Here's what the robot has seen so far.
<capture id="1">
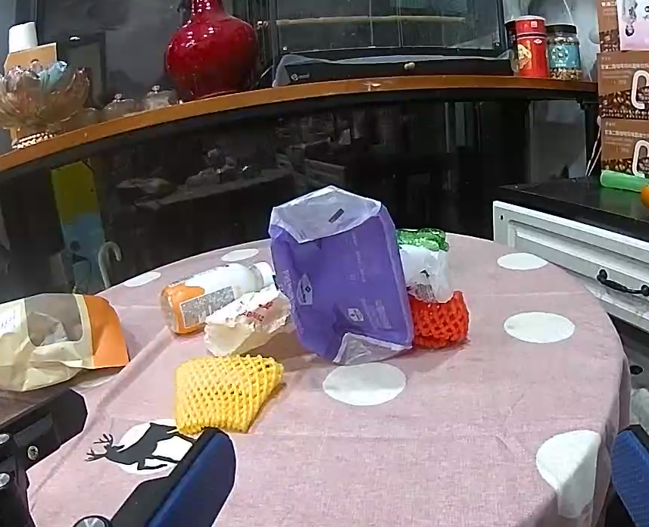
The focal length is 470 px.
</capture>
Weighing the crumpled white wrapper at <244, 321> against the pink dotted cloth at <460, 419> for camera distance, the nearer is the pink dotted cloth.
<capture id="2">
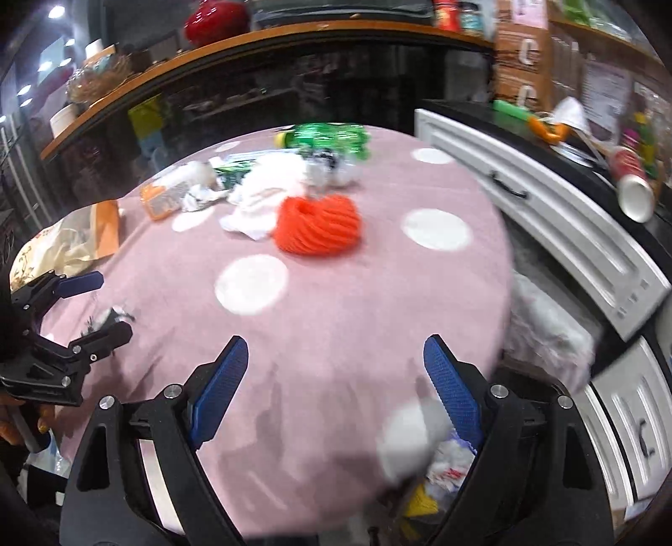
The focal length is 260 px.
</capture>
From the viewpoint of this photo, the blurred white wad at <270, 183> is 10 inches away.
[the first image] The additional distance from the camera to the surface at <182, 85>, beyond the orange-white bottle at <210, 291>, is 21 inches.
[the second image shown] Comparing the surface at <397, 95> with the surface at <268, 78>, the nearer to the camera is the surface at <397, 95>.
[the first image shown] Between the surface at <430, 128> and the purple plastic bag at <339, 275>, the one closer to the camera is the purple plastic bag at <339, 275>.
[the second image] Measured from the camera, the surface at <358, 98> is 47 inches away.
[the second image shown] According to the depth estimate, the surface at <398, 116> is 50 inches from the camera.
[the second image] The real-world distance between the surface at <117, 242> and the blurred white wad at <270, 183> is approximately 11 inches.
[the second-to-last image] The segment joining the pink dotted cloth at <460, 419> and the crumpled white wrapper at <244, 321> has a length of 8 inches.
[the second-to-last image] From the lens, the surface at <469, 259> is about 26 inches away.
